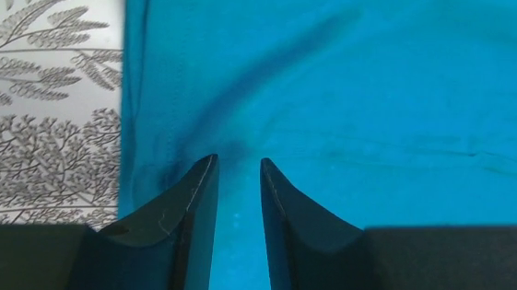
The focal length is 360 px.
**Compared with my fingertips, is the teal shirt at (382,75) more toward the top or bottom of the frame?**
top

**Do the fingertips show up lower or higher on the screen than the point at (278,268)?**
higher

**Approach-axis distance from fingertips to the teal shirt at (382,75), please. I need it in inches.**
1.7

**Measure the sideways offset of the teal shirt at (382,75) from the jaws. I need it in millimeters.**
right: 69

